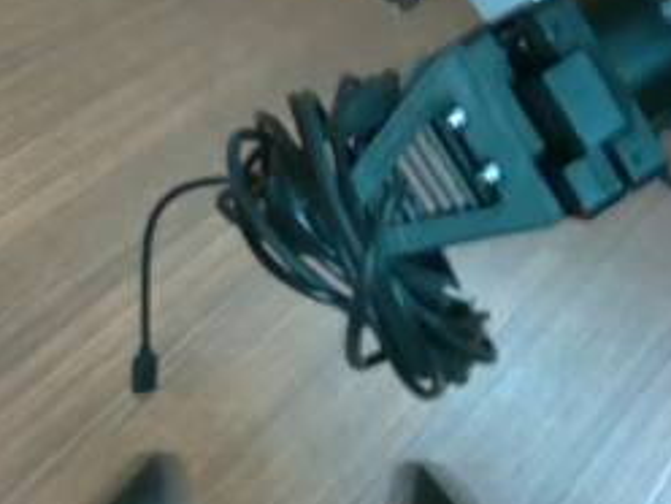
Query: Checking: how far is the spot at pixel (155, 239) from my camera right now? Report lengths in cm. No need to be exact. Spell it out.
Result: forty-five centimetres
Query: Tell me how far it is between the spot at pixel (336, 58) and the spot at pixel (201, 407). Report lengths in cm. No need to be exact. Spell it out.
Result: twenty-five centimetres
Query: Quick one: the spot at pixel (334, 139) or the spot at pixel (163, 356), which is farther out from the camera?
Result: the spot at pixel (163, 356)
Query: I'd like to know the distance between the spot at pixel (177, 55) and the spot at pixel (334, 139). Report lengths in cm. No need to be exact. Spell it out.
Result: twenty-nine centimetres
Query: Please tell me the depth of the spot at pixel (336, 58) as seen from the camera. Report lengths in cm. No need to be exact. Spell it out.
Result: fifty-six centimetres
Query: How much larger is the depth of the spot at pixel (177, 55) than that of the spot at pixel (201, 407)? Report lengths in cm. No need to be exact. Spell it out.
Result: nine centimetres
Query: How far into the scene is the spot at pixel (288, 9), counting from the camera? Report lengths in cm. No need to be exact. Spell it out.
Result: fifty-six centimetres
